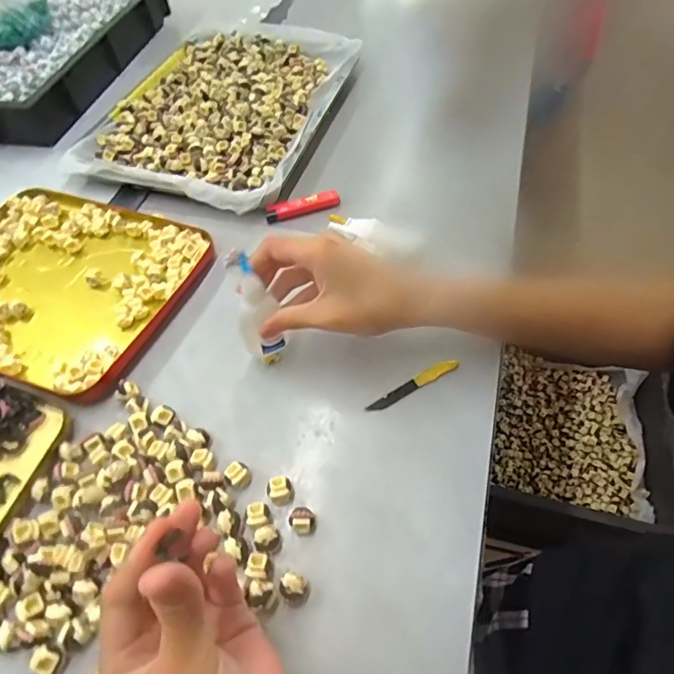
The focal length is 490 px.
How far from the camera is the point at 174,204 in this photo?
531 millimetres

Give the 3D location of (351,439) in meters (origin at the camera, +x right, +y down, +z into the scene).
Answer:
(0.011, 0.074, 0.352)

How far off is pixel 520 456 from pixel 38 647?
86.6 centimetres

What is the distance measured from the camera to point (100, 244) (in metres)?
0.497

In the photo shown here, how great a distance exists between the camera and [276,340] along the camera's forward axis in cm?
37.9

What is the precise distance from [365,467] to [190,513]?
15.7cm

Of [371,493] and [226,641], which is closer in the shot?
[226,641]

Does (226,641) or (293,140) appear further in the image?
(293,140)

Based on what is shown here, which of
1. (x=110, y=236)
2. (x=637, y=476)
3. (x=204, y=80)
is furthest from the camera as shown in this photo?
(x=637, y=476)

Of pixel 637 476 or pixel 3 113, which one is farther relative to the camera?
pixel 637 476

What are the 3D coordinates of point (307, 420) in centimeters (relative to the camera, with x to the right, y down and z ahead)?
(-2.2, 6.3, 36.7)

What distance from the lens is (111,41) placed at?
0.677 meters

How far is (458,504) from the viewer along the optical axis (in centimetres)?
32.3

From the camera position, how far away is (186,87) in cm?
62.0

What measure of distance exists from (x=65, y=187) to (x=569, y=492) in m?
0.947

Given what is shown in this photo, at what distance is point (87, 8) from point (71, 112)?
22.3 cm

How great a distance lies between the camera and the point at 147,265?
456mm

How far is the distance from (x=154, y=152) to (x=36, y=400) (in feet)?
0.993

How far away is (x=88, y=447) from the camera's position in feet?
1.154

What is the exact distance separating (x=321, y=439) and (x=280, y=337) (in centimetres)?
8.5

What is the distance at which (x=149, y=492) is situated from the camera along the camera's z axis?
0.330 metres

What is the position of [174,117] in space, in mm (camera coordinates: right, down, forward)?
(-188, -254, 564)

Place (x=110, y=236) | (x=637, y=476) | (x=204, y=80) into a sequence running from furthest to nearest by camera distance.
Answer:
(x=637, y=476) → (x=204, y=80) → (x=110, y=236)
